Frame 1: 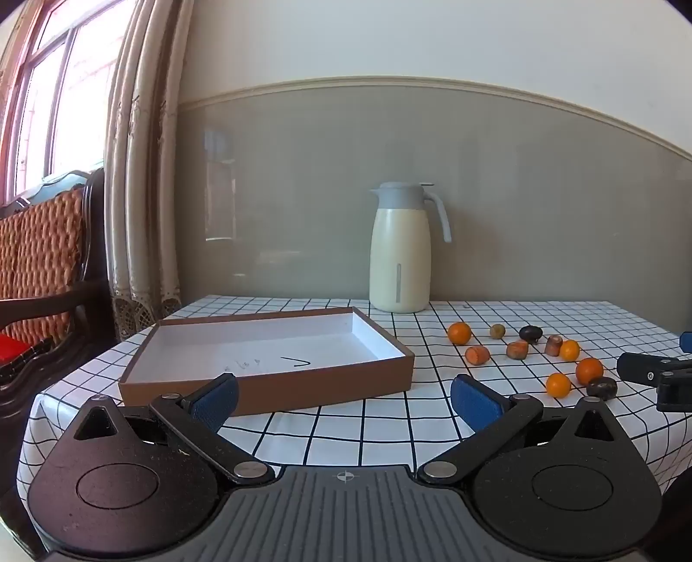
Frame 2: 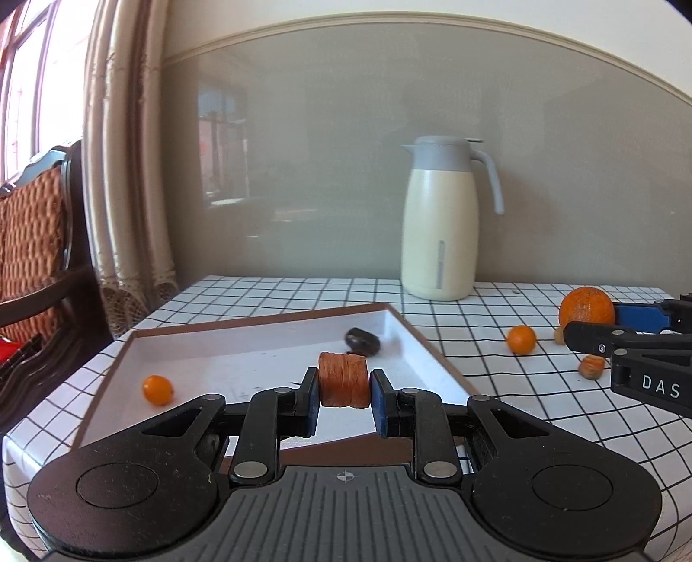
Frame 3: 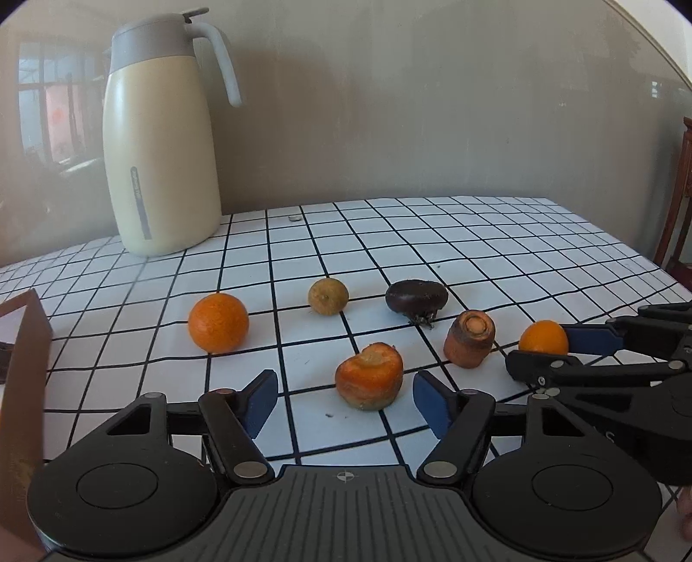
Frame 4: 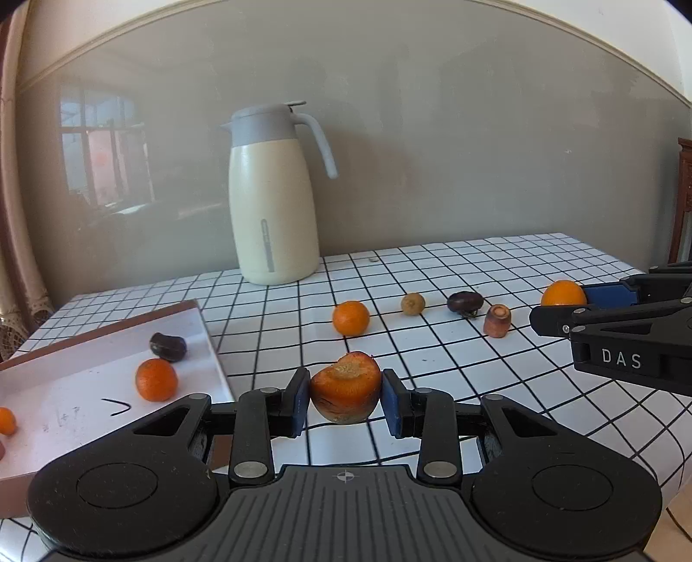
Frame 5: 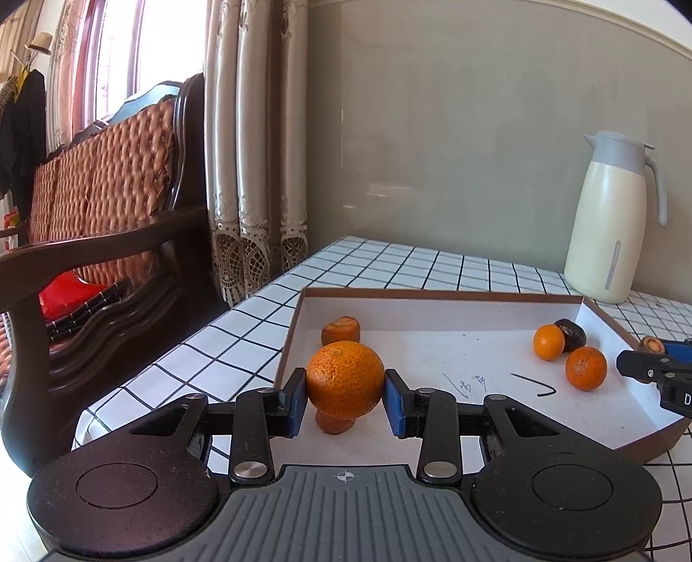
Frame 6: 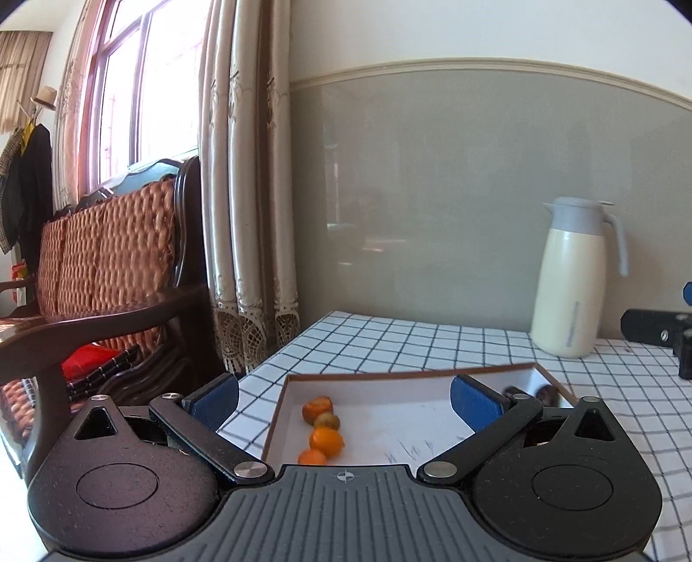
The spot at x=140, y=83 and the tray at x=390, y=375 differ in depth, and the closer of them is the tray at x=390, y=375.
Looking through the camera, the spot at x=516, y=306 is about 61.2 cm away.
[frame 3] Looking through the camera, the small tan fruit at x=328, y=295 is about 22.3 cm away.
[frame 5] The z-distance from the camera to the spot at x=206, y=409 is 8.9 cm.
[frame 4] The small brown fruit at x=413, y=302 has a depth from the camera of 37.1 cm.
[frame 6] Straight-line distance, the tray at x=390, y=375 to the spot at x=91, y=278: 114.3 cm.
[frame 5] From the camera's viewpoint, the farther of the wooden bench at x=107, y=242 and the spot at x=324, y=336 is the wooden bench at x=107, y=242.
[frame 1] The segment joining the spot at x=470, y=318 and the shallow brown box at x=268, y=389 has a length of 47.8 cm.
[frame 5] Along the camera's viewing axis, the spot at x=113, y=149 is 69.8 cm out.
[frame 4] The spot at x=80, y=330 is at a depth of 40.1 cm.
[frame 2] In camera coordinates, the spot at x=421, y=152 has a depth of 48.1 cm.
